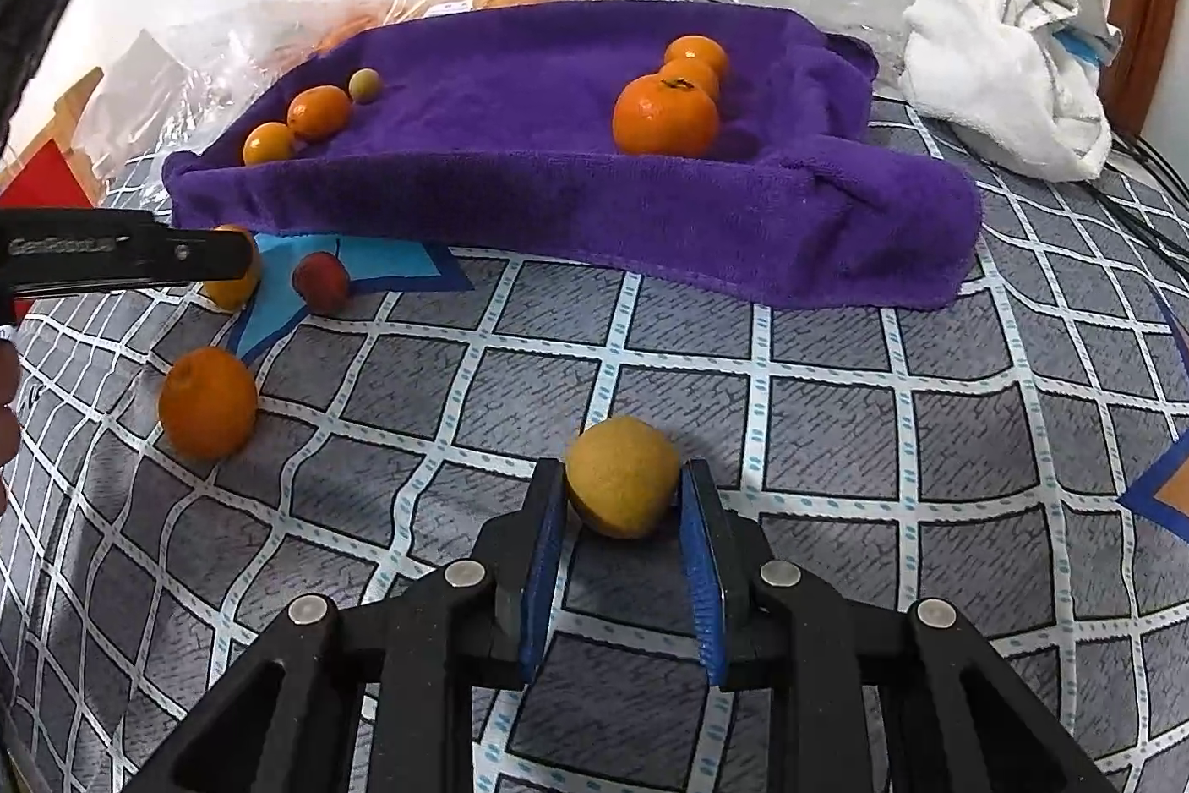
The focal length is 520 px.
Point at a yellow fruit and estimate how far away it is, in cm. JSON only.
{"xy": [623, 467], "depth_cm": 11.1}
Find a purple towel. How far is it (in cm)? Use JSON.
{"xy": [487, 135], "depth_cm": 23.9}
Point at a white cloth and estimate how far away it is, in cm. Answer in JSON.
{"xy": [994, 40], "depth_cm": 17.4}
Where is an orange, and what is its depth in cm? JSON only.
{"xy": [205, 407], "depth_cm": 12.6}
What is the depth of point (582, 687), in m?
0.094
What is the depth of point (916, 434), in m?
0.125
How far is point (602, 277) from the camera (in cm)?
17.3
